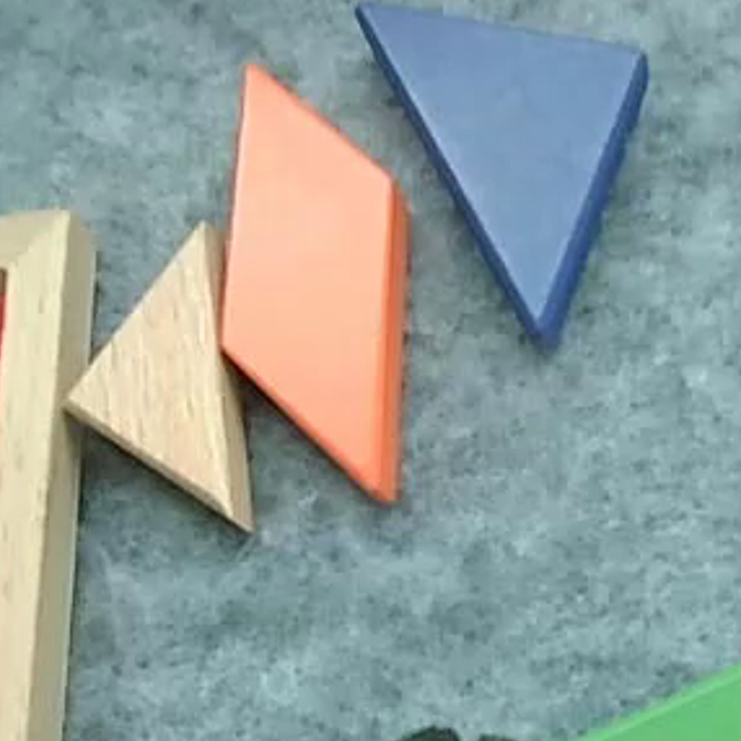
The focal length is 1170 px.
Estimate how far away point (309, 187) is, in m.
0.172
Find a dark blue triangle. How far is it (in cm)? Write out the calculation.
Position in the image: (524, 115)
Endpoints: (447, 181), (645, 73)
Apparent size = √((645 - 447)² + (181 - 73)²) = 226 px
Actual size ≈ 3.3 cm
Depth = focal length · actual size / apparent size = 1170 · 3.3 / 226 = 17.1 cm
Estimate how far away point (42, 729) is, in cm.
15.6
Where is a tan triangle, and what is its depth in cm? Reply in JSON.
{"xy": [156, 392], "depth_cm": 16.6}
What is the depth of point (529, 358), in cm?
16.9
